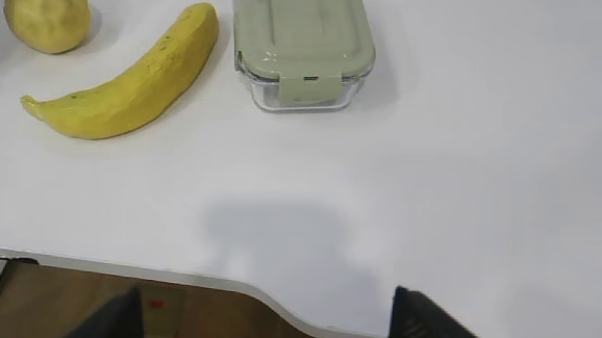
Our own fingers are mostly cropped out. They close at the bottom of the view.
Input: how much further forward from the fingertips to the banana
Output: 0.305 meters
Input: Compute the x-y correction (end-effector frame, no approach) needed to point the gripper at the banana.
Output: left: 0.099 meters, up: 0.008 meters
